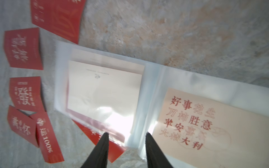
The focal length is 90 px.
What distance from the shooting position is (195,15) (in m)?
0.129

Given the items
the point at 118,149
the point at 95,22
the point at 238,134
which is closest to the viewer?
the point at 238,134

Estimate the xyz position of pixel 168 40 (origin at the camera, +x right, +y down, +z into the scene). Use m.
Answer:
(0.061, -0.061, 0.143)

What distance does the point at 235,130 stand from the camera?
0.122 meters

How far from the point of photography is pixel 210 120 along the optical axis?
0.415 ft

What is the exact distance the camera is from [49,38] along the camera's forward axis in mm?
213

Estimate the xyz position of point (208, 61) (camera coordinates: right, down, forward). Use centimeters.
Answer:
(11.2, -3.0, 13.2)

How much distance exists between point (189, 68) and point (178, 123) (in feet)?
0.252

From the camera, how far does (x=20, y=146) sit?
1.049 ft

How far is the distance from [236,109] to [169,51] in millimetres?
108

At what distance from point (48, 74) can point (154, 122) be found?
0.858 feet

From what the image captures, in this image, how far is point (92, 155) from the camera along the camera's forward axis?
6.6 centimetres

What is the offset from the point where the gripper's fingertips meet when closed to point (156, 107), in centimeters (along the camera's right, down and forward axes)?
(4.1, -1.9, 4.5)

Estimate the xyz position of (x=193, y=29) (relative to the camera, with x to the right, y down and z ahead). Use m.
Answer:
(0.092, -0.071, 0.132)

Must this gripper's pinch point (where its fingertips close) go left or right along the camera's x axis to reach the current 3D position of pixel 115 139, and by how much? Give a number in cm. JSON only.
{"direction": "left", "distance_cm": 2.4}

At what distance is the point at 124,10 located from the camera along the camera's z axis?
15.6 cm

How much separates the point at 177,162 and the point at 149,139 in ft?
0.371

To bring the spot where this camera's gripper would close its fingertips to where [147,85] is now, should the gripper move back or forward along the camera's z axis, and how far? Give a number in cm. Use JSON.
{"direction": "forward", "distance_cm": 4.5}

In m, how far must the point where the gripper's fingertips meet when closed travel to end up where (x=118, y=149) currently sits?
0.129

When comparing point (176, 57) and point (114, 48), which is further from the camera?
point (114, 48)

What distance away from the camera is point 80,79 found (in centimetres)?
17.7

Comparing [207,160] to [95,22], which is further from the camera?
[95,22]

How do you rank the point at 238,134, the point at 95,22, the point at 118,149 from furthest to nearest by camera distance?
the point at 118,149 > the point at 95,22 > the point at 238,134

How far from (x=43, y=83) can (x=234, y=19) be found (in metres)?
0.379

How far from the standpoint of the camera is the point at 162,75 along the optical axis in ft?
0.433

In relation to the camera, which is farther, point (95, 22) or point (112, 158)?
point (112, 158)

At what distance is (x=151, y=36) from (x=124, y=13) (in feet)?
0.196
